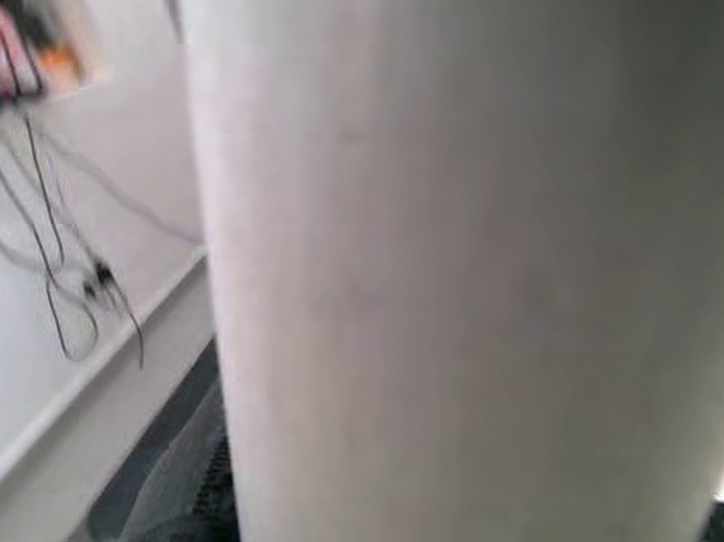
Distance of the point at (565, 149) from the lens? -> approx. 4.2 cm
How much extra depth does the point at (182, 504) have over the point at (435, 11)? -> approx. 2.4 cm
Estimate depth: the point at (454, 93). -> approx. 4.2 cm
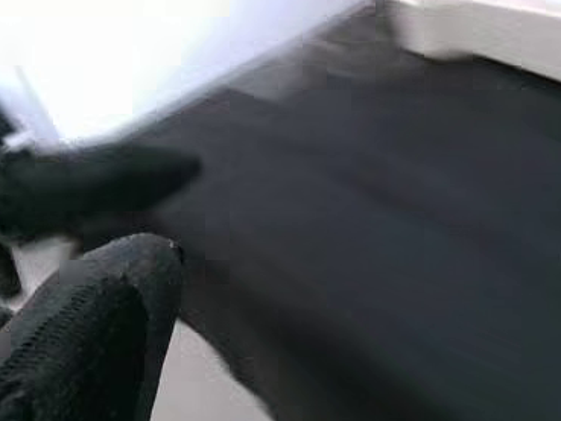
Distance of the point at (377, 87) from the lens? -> approx. 33.3 cm
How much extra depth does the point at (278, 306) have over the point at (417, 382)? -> approx. 4.5 cm
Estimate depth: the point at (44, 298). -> approx. 7.7 cm
